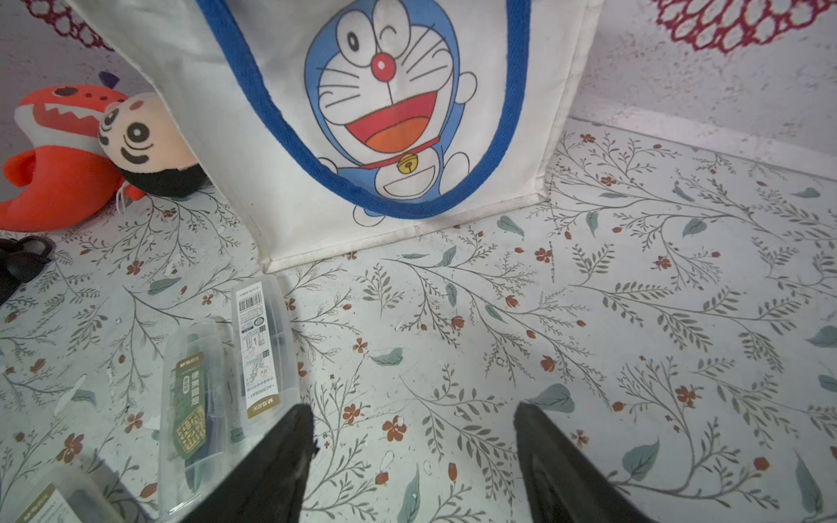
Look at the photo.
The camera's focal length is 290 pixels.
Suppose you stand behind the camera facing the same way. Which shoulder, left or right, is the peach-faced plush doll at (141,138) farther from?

right

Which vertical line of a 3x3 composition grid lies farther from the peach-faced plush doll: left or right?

right

